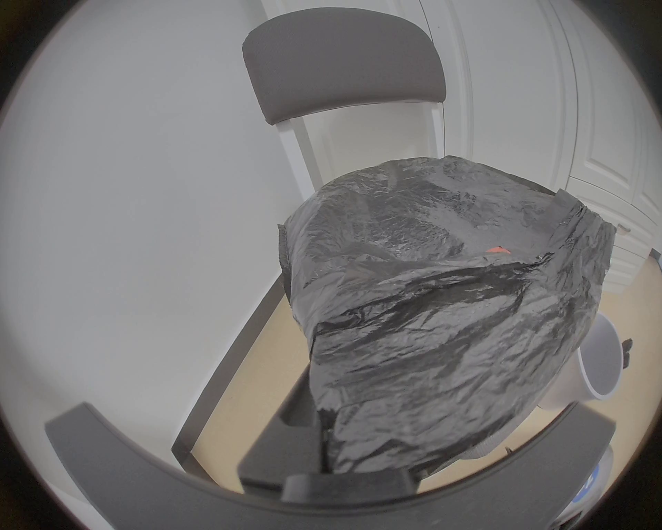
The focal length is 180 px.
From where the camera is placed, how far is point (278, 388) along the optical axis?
521 millimetres

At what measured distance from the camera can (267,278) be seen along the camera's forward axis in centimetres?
74.5

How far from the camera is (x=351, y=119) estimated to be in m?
0.419

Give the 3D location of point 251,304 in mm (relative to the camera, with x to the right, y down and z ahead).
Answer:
(-323, 158, 684)

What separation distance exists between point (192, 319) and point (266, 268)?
351 millimetres

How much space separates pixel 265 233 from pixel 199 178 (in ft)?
1.067

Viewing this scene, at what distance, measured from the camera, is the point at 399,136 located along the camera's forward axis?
1.314ft

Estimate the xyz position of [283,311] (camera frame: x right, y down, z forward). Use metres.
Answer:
(-0.206, 0.201, 0.761)

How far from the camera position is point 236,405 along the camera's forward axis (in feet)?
1.645

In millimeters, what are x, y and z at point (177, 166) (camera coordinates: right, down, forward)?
(-433, -282, 365)

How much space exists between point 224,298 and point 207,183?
0.396 m

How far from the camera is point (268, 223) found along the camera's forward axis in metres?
0.705

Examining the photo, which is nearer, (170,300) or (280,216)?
(170,300)

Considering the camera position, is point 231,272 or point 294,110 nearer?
point 294,110

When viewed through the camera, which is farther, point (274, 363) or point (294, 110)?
point (274, 363)

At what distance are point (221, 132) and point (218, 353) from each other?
2.548ft

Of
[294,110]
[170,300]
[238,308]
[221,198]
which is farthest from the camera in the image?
[238,308]

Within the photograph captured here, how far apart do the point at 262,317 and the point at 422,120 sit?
0.874 meters

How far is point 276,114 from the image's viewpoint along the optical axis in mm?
212

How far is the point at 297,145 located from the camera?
266 millimetres

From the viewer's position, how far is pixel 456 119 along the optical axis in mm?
304

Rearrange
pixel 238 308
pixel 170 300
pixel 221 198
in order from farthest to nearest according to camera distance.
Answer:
pixel 238 308 → pixel 221 198 → pixel 170 300

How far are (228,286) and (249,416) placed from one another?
0.466 meters
